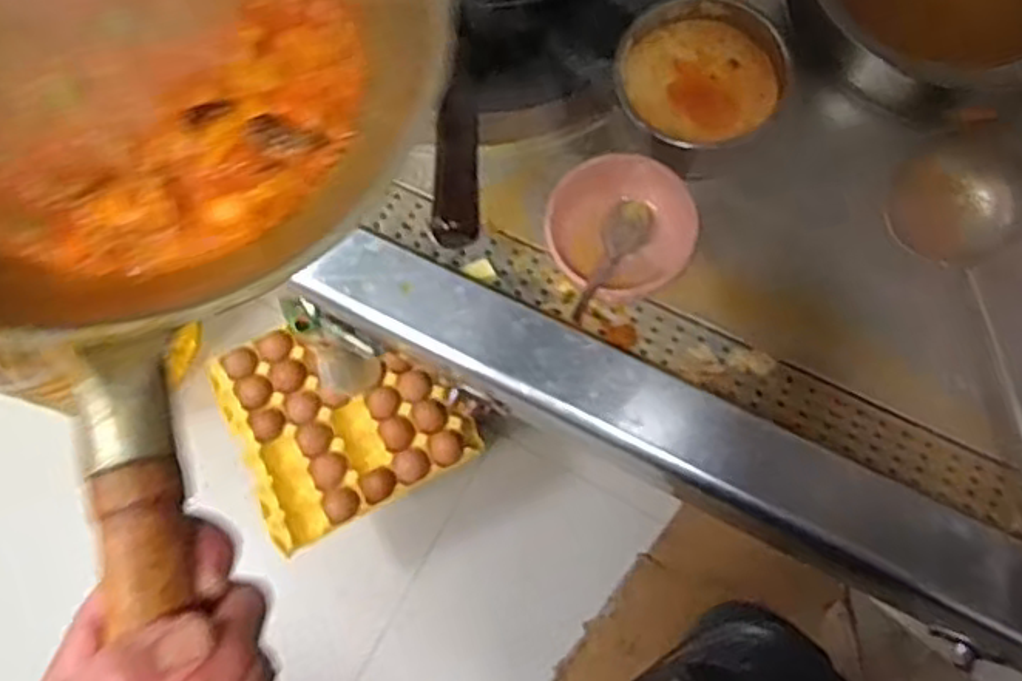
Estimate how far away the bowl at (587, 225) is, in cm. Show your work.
Edges: (544, 227), (699, 227)
True size ≈ 13.7 cm
Size in the image = 699 − 544 = 155 px
Focal length ≈ 870 px
Distance from the camera = focal length × true size / size in the image = 870 × 13.7 / 155 = 76.9 cm
